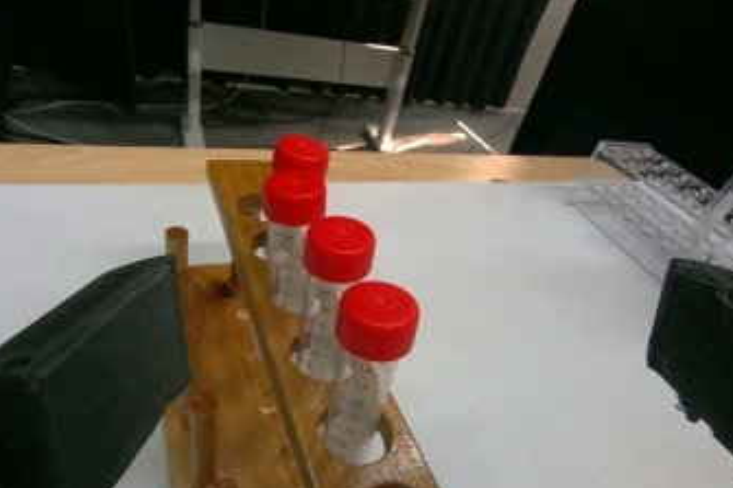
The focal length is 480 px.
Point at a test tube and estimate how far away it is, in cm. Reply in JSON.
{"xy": [342, 237], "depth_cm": 13.9}
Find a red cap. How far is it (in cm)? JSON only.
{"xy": [379, 311], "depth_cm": 11.9}
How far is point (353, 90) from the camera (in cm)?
230.8
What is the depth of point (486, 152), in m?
2.208
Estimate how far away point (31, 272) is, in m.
0.270
